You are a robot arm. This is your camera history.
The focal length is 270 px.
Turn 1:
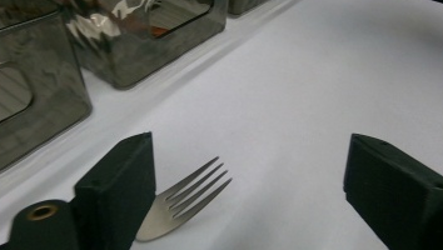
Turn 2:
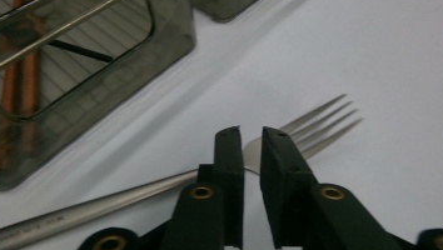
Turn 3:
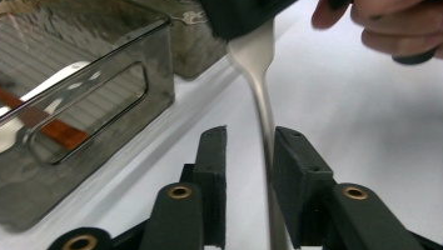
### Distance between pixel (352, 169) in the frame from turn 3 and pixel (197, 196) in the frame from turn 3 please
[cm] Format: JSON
{"estimate_cm": 17.7}

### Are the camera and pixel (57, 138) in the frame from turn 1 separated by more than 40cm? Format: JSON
{"estimate": false}

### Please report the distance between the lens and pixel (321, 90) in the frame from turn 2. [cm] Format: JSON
{"estimate_cm": 17.3}

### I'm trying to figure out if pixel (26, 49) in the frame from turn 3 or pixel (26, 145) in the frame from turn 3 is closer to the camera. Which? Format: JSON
{"estimate": "pixel (26, 145) in the frame from turn 3"}

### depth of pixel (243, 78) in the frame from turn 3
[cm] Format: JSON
{"estimate_cm": 27.4}

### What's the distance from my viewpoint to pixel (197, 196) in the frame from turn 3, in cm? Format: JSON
{"estimate_cm": 7.0}

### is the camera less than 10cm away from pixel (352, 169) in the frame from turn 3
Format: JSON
{"estimate": false}

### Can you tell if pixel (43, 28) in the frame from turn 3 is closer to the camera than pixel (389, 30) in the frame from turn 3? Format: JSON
{"estimate": false}

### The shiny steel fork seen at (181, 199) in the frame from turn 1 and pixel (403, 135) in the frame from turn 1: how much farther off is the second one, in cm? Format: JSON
{"estimate_cm": 6.1}

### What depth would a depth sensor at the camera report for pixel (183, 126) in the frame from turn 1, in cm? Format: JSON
{"estimate_cm": 20.0}

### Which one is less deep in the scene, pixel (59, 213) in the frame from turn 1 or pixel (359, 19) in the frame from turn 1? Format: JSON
{"estimate": "pixel (59, 213) in the frame from turn 1"}

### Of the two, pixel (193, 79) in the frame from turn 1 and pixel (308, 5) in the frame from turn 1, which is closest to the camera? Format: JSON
{"estimate": "pixel (193, 79) in the frame from turn 1"}

